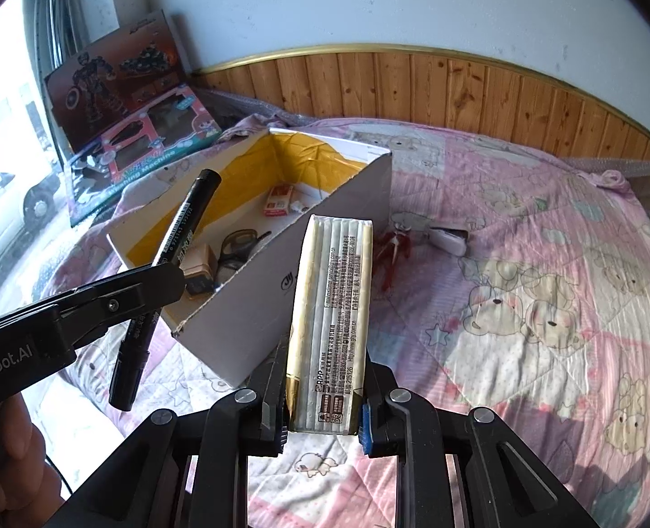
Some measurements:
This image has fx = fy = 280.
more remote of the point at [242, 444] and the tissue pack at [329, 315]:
tissue pack at [329, 315]
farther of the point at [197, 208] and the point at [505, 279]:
point at [505, 279]
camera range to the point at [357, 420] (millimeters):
75
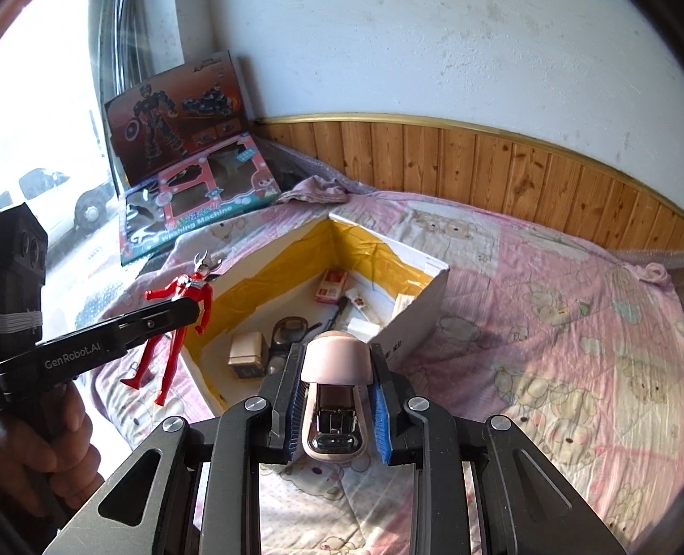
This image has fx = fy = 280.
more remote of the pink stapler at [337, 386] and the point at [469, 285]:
point at [469, 285]
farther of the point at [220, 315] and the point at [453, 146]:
point at [453, 146]
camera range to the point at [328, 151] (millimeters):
762
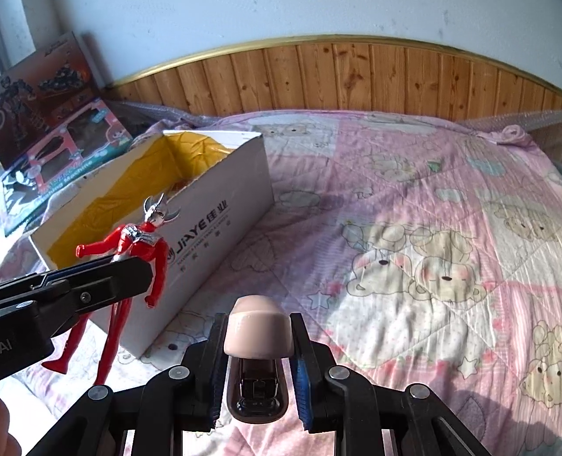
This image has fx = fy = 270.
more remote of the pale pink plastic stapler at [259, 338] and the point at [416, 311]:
point at [416, 311]
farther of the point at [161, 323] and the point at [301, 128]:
point at [301, 128]
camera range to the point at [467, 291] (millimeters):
264
